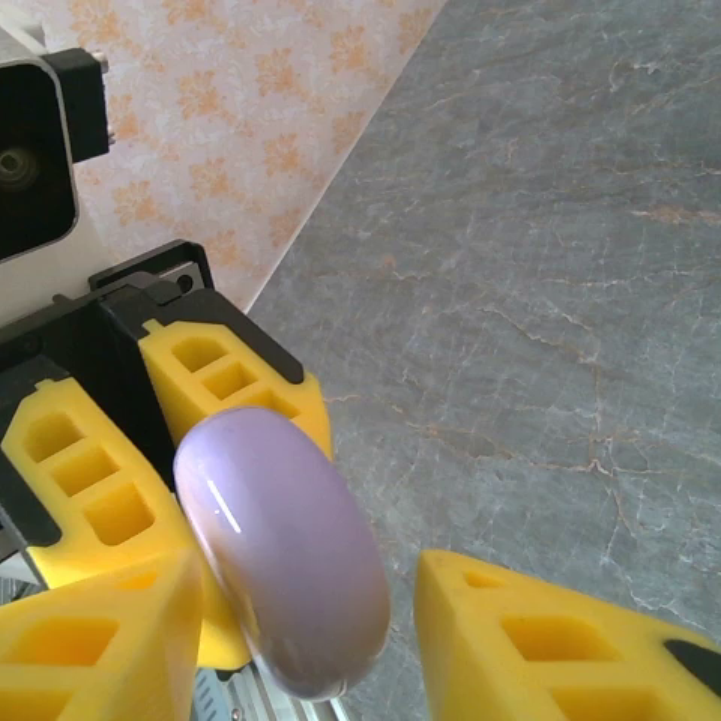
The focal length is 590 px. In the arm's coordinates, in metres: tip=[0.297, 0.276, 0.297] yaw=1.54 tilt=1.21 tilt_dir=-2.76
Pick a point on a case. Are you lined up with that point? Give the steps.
Case: pixel (278, 558)
Where the gripper would land if lowered straight down: (308, 576)
Gap right in the picture ≈ 0.010 m (measured parallel to the ground, though from here the point appears left of the landing spot)
Gap up in the picture ≈ -0.002 m
Picture right, in the arm's axes = (cos(yaw), sin(yaw)) = (cos(1.54), sin(1.54)) = (0.031, 1.000)
Picture up, in the arm's axes = (-sin(yaw), cos(yaw)) = (-1.000, 0.031)
Move = gap right · picture right + gap up · picture up = 0.010 · (0.031, 1.000) + (-0.002) · (-1.000, 0.031) = (0.002, 0.010) m
New position = tip + move = (0.297, 0.276) + (0.002, 0.010) = (0.299, 0.286) m
Distance to move = √(0.002² + 0.010²) = 0.010 m
Lined up (within 0.02 m)? 0.010 < 0.02, so yes
